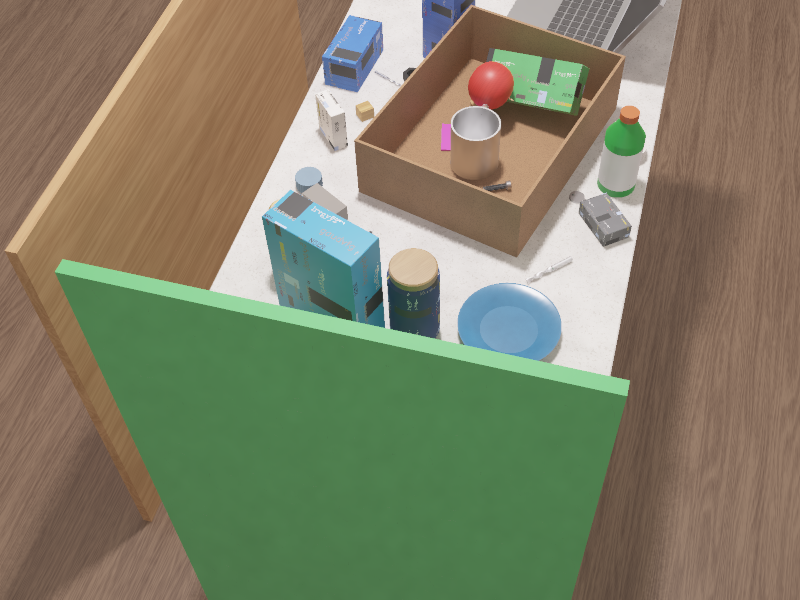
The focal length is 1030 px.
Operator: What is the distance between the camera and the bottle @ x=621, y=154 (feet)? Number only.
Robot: 5.4
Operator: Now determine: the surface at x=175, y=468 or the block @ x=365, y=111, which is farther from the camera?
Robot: block @ x=365, y=111
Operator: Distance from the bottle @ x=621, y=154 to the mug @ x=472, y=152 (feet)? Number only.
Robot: 0.8
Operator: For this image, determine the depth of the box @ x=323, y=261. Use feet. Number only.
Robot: 4.6
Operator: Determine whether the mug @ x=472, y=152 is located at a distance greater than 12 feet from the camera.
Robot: nope
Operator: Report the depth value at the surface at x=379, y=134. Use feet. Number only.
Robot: 5.7
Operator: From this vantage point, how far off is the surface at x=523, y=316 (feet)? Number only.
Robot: 5.2
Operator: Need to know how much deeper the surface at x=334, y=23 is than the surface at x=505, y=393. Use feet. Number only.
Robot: 6.9
